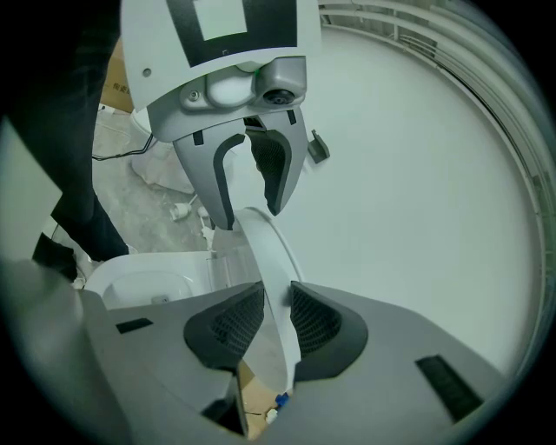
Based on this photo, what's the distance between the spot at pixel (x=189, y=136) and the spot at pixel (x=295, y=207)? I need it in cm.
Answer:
74.6 centimeters
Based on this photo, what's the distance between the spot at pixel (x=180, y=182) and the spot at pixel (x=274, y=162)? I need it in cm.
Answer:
116.5 centimeters
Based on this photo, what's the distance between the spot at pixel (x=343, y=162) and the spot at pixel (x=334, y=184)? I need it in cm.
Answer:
14.3 centimeters
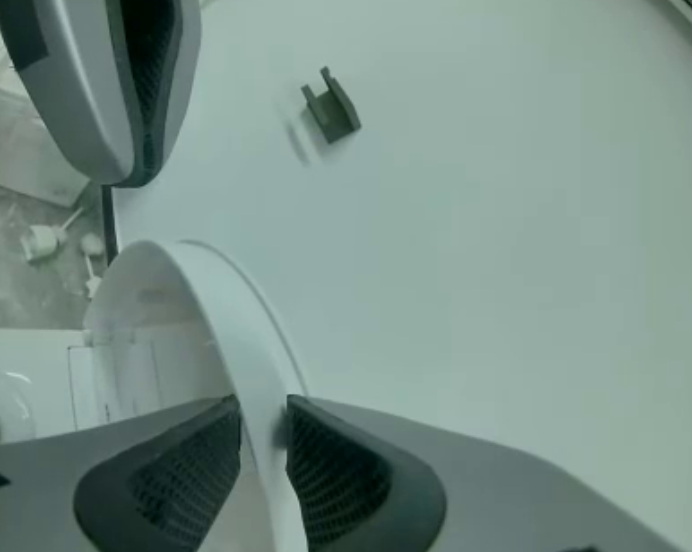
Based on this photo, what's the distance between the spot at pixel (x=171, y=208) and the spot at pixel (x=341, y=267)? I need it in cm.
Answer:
65.0 centimeters
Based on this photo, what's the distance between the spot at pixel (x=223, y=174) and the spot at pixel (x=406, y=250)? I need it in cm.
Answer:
59.5 centimeters
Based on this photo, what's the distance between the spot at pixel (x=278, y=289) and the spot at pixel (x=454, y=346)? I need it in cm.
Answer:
43.8 centimeters
